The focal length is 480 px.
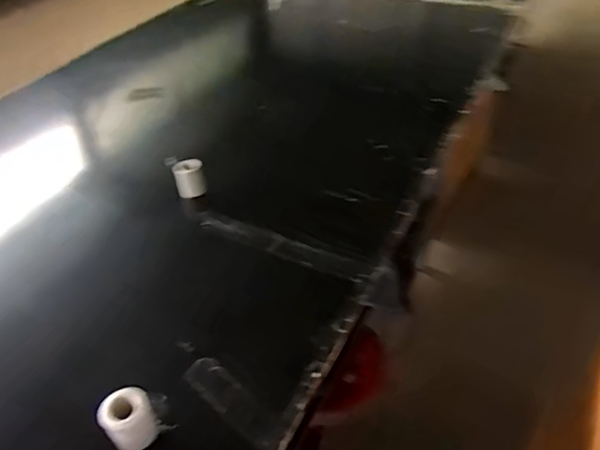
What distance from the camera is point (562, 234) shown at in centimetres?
246.7

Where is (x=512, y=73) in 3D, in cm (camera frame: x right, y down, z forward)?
(101.6, -72.4, 240.0)

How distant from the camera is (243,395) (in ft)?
3.219

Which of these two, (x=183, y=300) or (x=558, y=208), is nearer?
(x=183, y=300)

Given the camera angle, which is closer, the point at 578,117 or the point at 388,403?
the point at 388,403

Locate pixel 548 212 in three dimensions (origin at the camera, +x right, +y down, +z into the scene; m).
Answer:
(1.273, -0.061, 2.526)

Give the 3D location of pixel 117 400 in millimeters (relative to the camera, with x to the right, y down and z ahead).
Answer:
(-223, 215, 574)

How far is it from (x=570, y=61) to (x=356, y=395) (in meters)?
1.978

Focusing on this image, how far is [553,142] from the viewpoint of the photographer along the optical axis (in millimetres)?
2465

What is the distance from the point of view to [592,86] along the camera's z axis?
2337 mm

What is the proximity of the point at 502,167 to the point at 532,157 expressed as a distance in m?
0.150

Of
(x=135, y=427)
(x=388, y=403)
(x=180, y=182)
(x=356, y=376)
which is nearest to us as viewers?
(x=135, y=427)

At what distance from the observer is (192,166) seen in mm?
961

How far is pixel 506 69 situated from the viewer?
239.9cm

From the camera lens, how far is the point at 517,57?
2.390 metres

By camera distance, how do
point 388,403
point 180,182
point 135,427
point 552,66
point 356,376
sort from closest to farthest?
point 135,427
point 180,182
point 356,376
point 388,403
point 552,66

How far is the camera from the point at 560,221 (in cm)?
249.7

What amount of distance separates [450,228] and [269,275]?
5.960 feet

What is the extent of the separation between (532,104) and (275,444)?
89.85 inches

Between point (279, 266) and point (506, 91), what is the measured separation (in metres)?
1.921

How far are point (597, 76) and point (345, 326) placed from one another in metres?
2.234

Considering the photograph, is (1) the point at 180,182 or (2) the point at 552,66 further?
(2) the point at 552,66

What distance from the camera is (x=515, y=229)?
2558 millimetres
